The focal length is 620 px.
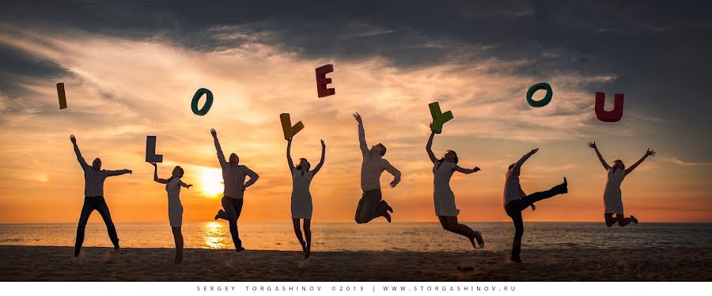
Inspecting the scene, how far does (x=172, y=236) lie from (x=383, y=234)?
25149 millimetres

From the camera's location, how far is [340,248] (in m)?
43.1

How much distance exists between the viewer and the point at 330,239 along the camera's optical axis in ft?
210

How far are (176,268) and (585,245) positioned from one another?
4671 centimetres

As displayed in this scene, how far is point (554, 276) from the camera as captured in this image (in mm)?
11016

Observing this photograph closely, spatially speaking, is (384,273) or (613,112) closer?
(384,273)

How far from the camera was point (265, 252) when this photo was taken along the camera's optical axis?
1633 cm

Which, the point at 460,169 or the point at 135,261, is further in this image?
the point at 135,261

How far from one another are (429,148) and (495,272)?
8.76 feet

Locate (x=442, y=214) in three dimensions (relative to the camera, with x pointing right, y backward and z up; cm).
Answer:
(168, -1193, -129)

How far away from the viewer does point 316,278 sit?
10922 millimetres

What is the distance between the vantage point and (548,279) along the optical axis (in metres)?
10.6

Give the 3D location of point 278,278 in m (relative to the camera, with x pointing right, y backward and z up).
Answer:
(-1.38, -10.89, -2.30)

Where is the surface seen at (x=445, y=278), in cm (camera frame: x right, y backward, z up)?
(156, -1078, -229)

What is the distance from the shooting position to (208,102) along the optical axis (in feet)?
47.3

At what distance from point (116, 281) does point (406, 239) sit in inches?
2095

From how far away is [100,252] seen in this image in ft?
52.2

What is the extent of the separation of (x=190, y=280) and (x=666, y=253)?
1156 centimetres

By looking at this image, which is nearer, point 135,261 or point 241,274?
point 241,274

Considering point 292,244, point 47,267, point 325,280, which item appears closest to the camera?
point 325,280

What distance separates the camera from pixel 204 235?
72.0 meters

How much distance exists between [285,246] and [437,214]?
32.7 m

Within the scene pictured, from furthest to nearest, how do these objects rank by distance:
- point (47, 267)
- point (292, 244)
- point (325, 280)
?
point (292, 244) > point (47, 267) > point (325, 280)
